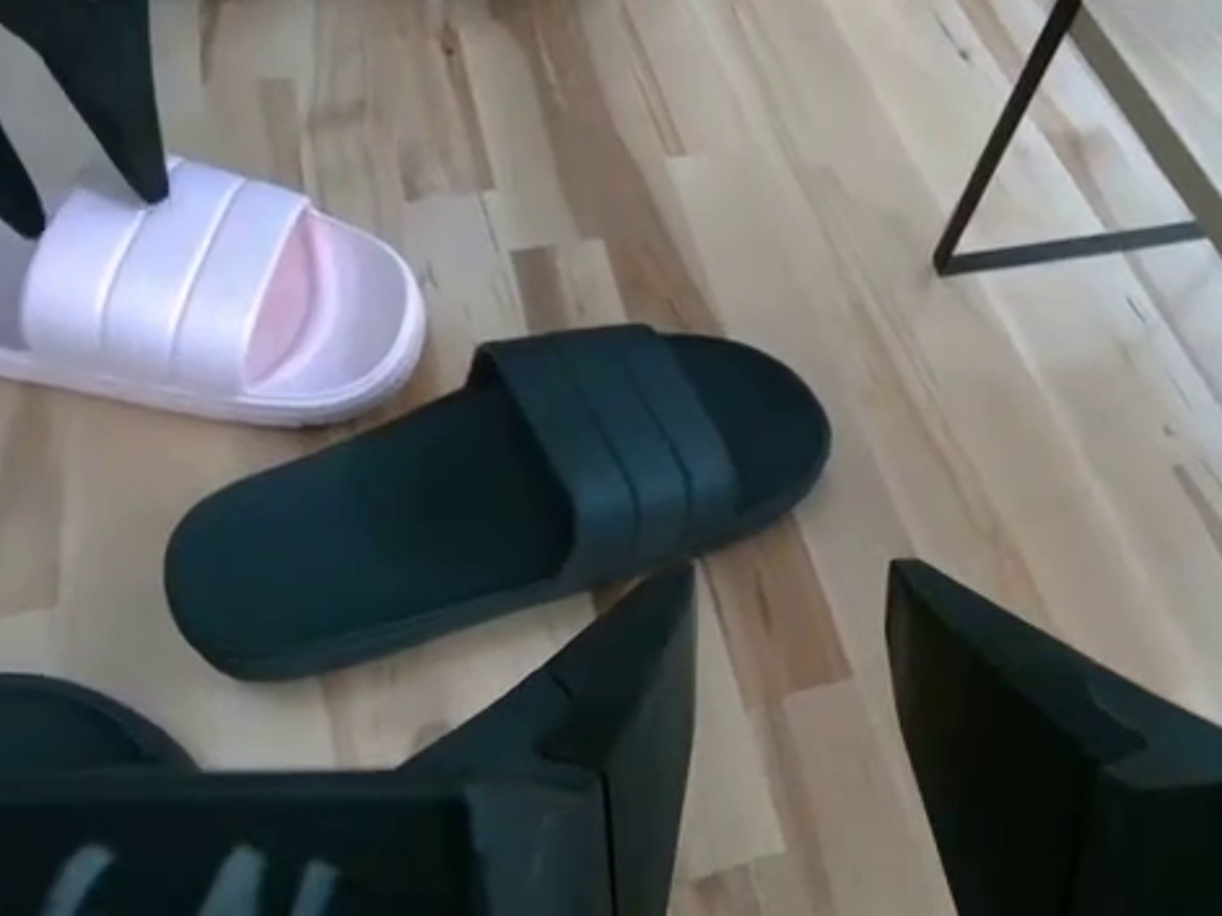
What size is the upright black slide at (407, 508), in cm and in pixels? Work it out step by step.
True span: about 24.0 cm
Opposite edges: (167, 583), (809, 384)
Span in the image = sqrt((809 - 167)^2 + (583 - 384)^2) = 672 px
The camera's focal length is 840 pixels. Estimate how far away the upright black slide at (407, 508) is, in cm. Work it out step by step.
Distance = focal length * true span / span in the image = 840 * 24.0 / 672 = 30.0 cm
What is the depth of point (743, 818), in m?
0.291
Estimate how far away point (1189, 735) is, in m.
0.063
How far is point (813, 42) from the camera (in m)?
0.504
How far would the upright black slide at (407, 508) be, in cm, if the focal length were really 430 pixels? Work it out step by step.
Distance = focal length * true span / span in the image = 430 * 24.0 / 672 = 15.4 cm
